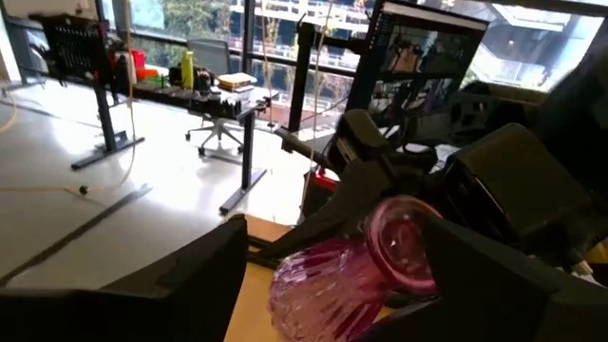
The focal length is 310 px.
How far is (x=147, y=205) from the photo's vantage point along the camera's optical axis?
2.231 m

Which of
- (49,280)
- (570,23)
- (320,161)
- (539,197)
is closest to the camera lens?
(539,197)

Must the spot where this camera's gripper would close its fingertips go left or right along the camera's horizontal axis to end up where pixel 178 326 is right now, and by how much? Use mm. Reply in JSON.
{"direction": "left", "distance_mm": 36}

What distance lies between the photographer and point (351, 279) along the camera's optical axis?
0.151 metres

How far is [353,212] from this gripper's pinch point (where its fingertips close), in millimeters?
72

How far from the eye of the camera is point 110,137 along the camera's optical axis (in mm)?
2708

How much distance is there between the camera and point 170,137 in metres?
3.214

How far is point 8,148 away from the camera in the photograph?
259.2 centimetres

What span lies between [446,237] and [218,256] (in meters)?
0.065

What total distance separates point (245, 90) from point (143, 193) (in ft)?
3.630

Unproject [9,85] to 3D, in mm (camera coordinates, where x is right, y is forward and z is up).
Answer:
(-3532, 3626, 1062)

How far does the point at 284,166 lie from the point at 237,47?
140.7 centimetres

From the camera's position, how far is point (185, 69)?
2195 millimetres

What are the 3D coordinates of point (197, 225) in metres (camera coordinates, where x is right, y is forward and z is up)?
(-0.757, 2.119, -0.355)

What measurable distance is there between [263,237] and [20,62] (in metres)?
4.520

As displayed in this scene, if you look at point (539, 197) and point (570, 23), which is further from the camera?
point (570, 23)

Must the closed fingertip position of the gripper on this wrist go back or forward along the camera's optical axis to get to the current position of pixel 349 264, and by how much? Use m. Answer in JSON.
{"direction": "forward", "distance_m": 0.044}

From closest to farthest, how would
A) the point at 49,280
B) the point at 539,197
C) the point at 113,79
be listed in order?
1. the point at 539,197
2. the point at 49,280
3. the point at 113,79

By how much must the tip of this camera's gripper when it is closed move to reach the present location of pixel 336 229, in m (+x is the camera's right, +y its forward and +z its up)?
(0.007, 0.069, -0.013)

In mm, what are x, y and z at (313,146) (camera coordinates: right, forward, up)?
(22, 1090, 97)

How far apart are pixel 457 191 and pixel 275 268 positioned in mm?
672

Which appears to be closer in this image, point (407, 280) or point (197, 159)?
point (407, 280)

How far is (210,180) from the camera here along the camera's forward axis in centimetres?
262.6

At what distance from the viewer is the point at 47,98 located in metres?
3.493

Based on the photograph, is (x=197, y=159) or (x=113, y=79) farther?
(x=197, y=159)

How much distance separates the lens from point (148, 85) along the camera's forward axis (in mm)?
2094
